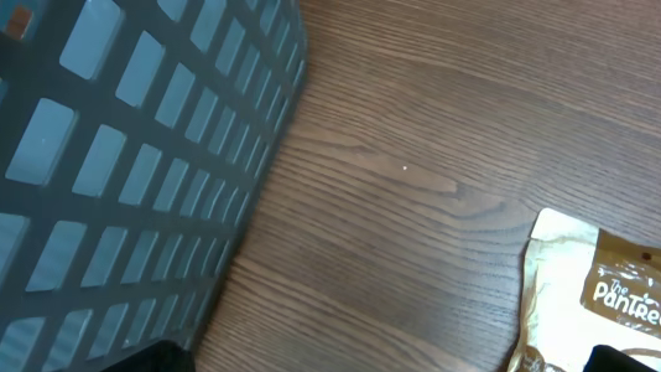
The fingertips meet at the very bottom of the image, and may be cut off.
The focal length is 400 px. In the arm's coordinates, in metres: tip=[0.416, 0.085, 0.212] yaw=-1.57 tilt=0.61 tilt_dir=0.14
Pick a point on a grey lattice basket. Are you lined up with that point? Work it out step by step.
Grey lattice basket: pixel (140, 88)
Where the gripper would land if lowered straight down: (404, 309)
Error right in the picture: about -0.094 m
Error up in the picture: about 0.090 m
Picture right, in the arm's axes = (cos(yaw), sin(yaw)) = (cos(-1.57), sin(-1.57)) = (0.001, -1.000)
Picture up, in the arm's axes = (-sin(yaw), cos(yaw)) = (1.000, 0.001)
Move = error right * picture right + error up * picture up = -0.094 * (0.001, -1.000) + 0.090 * (1.000, 0.001) = (0.090, 0.094) m
New position = tip + move = (0.416, 0.085) + (0.090, 0.094) = (0.506, 0.179) m
Length of the move = sqrt(0.090^2 + 0.094^2) = 0.130 m
Lined up (within 0.02 m)? 0.130 >= 0.02, so no
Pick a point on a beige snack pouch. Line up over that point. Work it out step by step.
Beige snack pouch: pixel (635, 298)
Where the gripper would land if lowered straight down: (404, 309)
Error right in the picture: about 0.158 m
Error up in the picture: about 0.011 m
Picture right, in the arm's axes = (cos(yaw), sin(yaw)) = (cos(-1.57), sin(-1.57)) = (0.001, -1.000)
Picture up, in the arm's axes = (-sin(yaw), cos(yaw)) = (1.000, 0.001)
Move = error right * picture right + error up * picture up = 0.158 * (0.001, -1.000) + 0.011 * (1.000, 0.001) = (0.011, -0.158) m
New position = tip + move = (0.416, 0.085) + (0.011, -0.158) = (0.427, -0.073) m
Length of the move = sqrt(0.011^2 + (-0.158)^2) = 0.158 m
Lined up already (within 0.02 m)? 0.158 >= 0.02, so no
